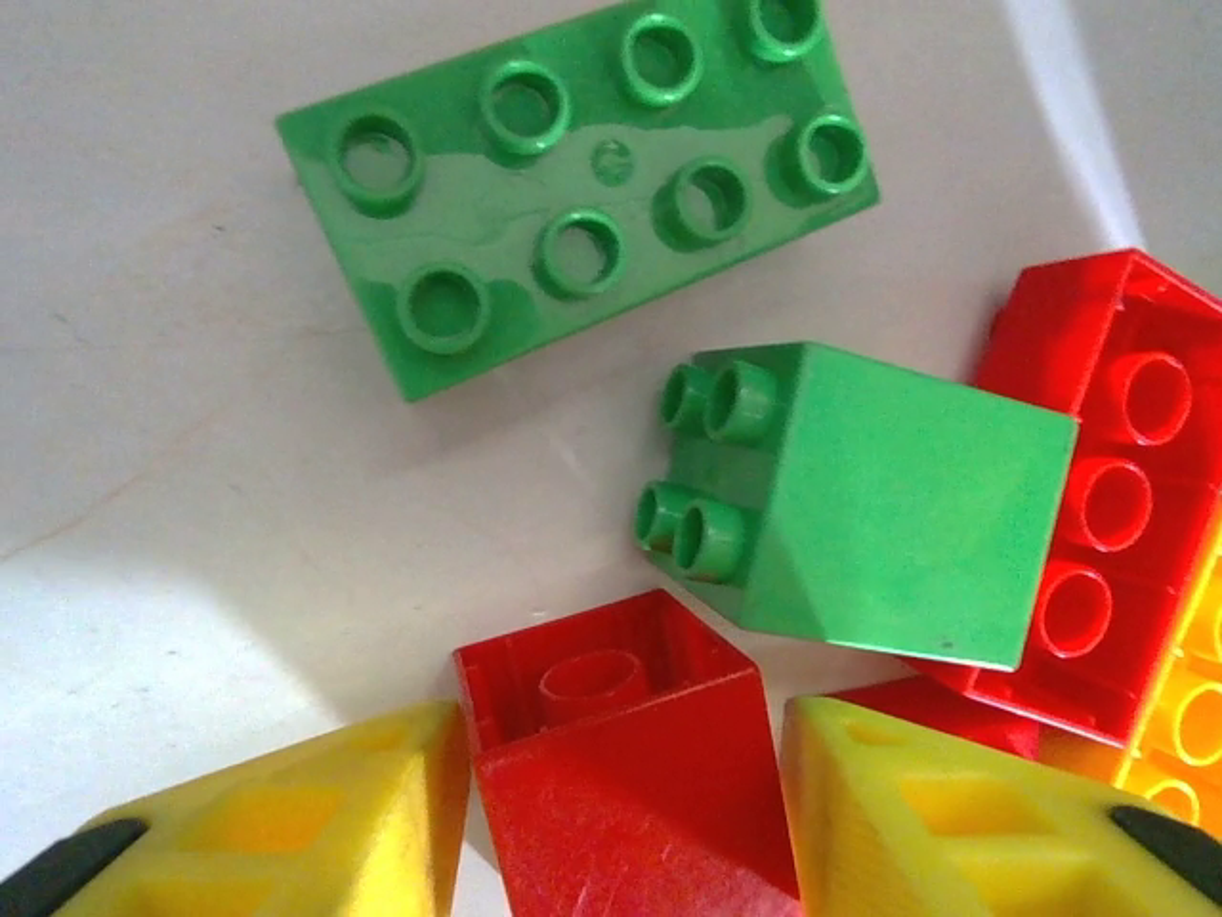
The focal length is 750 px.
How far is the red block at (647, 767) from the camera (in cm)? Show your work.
True size ≈ 3.1 cm
Opposite edges: (483, 796), (772, 745)
Size in the image = √((772 - 483)² + (796 - 745)²) = 293 px
Distance from the camera = focal length · true size / size in the image = 750 · 3.1 / 293 = 7.9 cm
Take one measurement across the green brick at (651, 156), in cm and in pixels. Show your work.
True size ≈ 6.2 cm
Opposite edges: (339, 261), (844, 92)
Size in the image = √((844 - 339)² + (261 - 92)²) = 533 px
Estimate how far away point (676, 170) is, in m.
0.084
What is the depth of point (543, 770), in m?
0.075
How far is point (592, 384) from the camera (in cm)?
10.5
